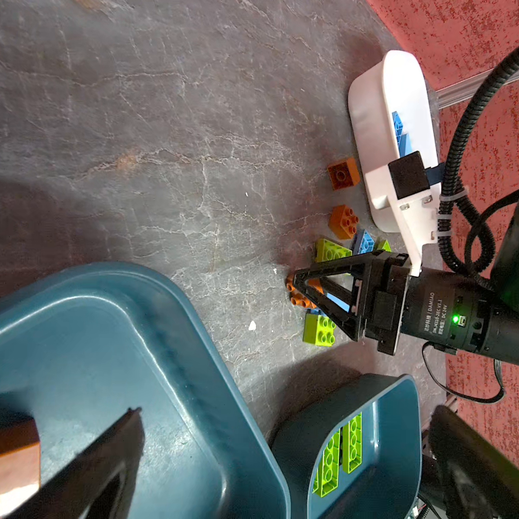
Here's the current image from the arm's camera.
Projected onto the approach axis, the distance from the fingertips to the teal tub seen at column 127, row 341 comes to 9.7 centimetres.
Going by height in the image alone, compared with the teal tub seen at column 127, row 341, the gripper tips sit lower.
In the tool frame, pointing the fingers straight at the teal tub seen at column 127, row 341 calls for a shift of 10.9 centimetres to the left and 5.2 centimetres down.
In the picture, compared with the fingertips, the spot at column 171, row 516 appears lower.
